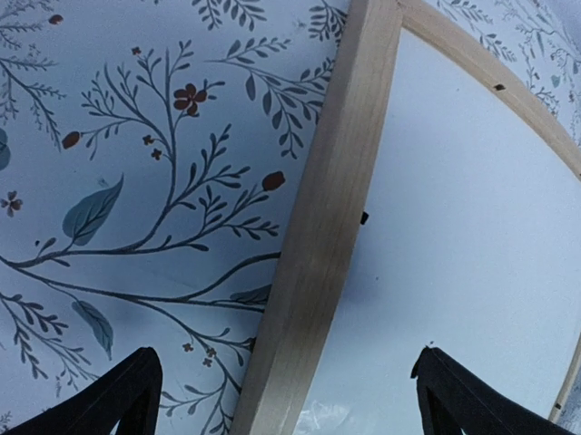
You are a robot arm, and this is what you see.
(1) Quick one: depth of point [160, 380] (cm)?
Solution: Approximately 9.4 cm.
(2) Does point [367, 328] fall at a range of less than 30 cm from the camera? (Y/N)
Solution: Y.
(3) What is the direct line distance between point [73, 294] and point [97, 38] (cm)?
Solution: Straight line: 10.8 cm.
